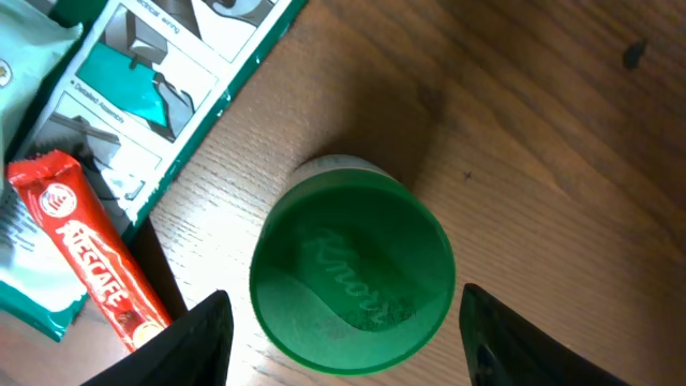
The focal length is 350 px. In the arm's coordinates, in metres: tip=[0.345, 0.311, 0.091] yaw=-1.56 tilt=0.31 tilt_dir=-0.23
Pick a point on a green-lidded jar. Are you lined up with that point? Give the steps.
Green-lidded jar: at (354, 267)
Going straight down, the gripper lands at: (335, 295)
Gap right in the picture ≈ 0.005 m
Gap up in the picture ≈ 0.009 m
Picture right, in the arm's axes = (cos(yaw), sin(yaw)) = (cos(-1.56), sin(-1.56)) = (0.011, -1.000)
Picture up, in the arm's axes = (-sin(yaw), cos(yaw)) = (1.000, 0.011)
Move = gap right * picture right + gap up * picture up = 0.005 * (0.011, -1.000) + 0.009 * (1.000, 0.011) = (0.009, -0.005) m
New position = tip + move = (0.345, 0.311) + (0.009, -0.005) = (0.354, 0.306) m
Distance to move = sqrt(0.009^2 + (-0.005)^2) = 0.010 m
Lined up (within 0.02 m)? 0.010 < 0.02, so yes
